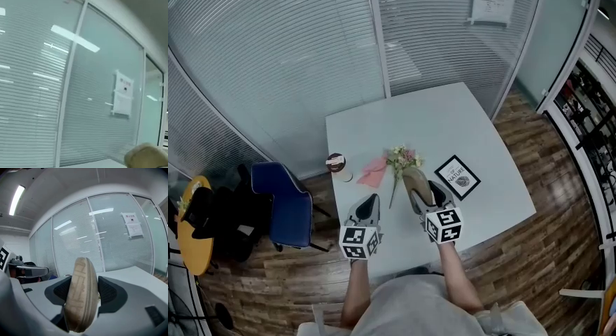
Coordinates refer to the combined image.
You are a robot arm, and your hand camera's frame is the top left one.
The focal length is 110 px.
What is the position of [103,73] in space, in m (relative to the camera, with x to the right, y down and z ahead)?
(0.190, -0.104, 1.103)

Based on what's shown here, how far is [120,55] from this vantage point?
130.7 cm

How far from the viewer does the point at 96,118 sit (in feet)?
3.161

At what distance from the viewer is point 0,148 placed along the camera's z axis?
1.768 ft

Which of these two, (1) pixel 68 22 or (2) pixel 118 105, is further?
(2) pixel 118 105

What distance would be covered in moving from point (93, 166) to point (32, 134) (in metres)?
0.550

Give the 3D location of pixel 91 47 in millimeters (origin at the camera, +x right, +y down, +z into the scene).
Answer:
(64, -355, 1085)

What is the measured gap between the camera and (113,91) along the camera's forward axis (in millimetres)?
1135

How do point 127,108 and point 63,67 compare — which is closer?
point 63,67

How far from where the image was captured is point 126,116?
1.183 metres

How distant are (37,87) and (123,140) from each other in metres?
1.061

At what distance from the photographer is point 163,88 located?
6.539 feet

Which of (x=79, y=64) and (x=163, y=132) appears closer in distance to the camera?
(x=79, y=64)

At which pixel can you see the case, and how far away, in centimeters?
(148, 159), 13.7 centimeters

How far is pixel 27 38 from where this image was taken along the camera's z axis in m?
0.797

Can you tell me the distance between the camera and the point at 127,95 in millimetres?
1233

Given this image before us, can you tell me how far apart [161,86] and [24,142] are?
246.5 cm

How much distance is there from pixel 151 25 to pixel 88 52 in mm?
1922
